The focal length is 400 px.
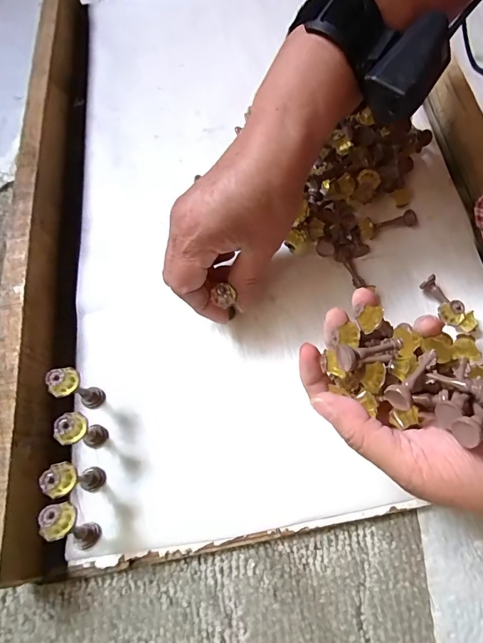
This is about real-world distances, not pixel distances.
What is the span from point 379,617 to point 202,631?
4.34 inches

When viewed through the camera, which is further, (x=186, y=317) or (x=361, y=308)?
(x=186, y=317)

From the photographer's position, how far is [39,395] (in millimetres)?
303

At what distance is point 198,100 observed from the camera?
43.1 cm

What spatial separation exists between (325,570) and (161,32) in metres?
0.566

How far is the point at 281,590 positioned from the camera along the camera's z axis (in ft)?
0.857

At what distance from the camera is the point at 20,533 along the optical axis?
26.1 centimetres

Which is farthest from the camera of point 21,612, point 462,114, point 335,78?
point 462,114

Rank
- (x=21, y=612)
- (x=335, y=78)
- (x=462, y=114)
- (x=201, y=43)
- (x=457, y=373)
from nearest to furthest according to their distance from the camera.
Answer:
(x=457, y=373) < (x=335, y=78) < (x=21, y=612) < (x=462, y=114) < (x=201, y=43)

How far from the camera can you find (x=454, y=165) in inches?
14.24

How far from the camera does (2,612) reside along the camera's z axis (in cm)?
28.1

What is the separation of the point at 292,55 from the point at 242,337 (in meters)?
0.198

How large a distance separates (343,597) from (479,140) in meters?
0.377

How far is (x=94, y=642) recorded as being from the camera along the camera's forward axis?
0.268 metres

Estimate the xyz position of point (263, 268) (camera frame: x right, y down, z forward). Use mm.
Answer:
(19, -38, 283)

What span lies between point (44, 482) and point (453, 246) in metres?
0.346

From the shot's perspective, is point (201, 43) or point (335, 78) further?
point (201, 43)

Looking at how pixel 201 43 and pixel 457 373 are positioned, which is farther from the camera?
pixel 201 43

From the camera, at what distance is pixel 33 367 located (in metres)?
0.304

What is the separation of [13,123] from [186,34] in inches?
8.54

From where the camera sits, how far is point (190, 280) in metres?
0.272

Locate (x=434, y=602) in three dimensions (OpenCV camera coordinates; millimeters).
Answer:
(126, 179, 246)

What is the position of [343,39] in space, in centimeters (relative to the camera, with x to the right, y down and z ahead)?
(6.5, -17.6, 23.6)
